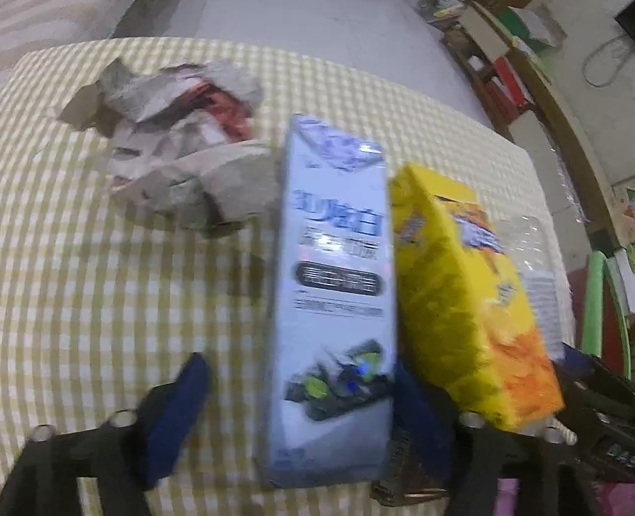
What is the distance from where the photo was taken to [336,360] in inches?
3.53

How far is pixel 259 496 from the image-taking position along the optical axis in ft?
0.32

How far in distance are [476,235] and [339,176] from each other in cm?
6.3

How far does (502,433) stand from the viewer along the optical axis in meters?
0.06

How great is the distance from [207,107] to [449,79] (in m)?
1.65

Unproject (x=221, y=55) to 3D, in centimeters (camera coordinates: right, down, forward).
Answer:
(-6.2, -13.8, 16.7)

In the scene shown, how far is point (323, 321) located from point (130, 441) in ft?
0.22

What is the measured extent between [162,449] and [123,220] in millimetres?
95

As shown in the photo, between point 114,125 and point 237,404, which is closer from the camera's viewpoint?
point 114,125

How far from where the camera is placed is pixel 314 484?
0.245 ft

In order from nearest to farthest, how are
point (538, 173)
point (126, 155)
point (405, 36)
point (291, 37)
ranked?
point (126, 155), point (291, 37), point (538, 173), point (405, 36)

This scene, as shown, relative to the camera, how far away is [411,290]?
120 millimetres

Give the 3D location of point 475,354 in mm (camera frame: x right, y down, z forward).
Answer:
(53, 31, 89)

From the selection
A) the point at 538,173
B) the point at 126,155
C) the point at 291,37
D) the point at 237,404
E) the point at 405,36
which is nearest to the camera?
the point at 126,155

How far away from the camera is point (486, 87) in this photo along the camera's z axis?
1241 mm

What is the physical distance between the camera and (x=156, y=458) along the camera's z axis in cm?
5.8

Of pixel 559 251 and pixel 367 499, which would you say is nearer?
pixel 367 499

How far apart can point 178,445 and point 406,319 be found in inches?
3.80

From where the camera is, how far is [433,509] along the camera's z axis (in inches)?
4.72

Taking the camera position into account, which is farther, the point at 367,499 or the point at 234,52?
the point at 234,52

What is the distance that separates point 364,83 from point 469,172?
10.7cm

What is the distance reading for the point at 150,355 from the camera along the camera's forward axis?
0.10m

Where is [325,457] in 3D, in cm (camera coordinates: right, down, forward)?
(0.3, 5.9, 7.8)
